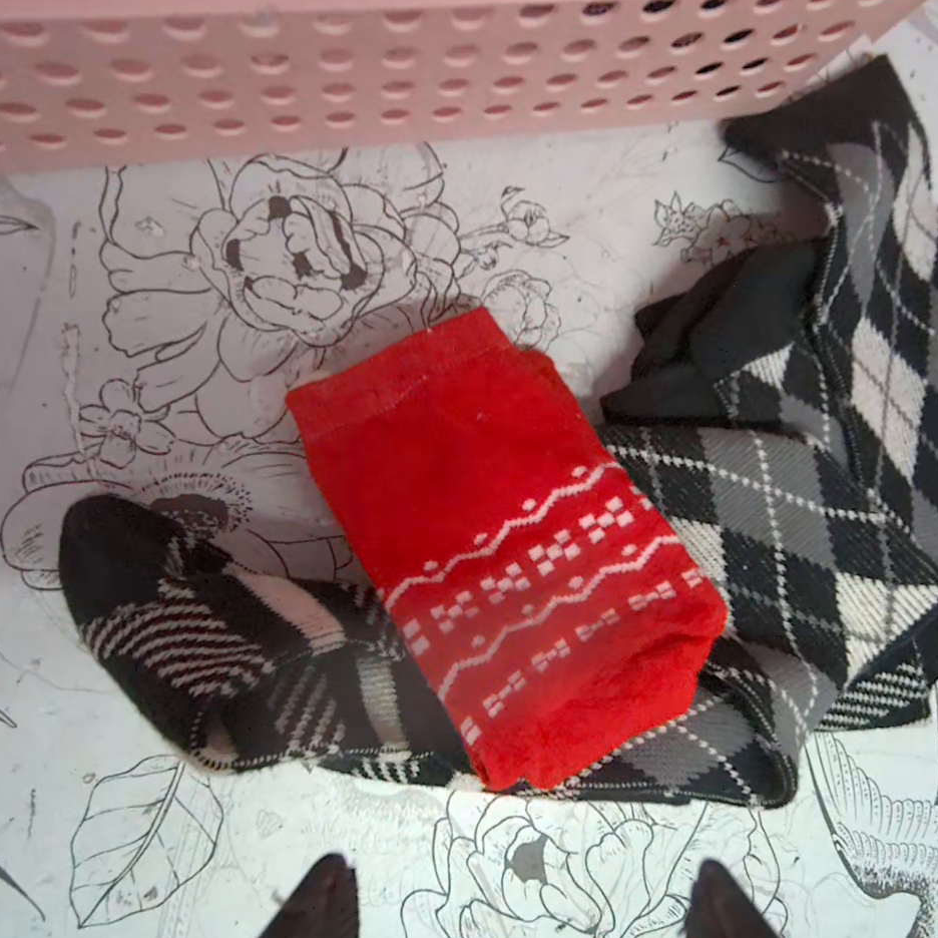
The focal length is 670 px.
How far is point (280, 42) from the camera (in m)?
0.14
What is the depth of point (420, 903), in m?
0.22
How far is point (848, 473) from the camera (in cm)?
20.5
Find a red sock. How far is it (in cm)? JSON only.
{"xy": [553, 604], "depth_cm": 18.2}
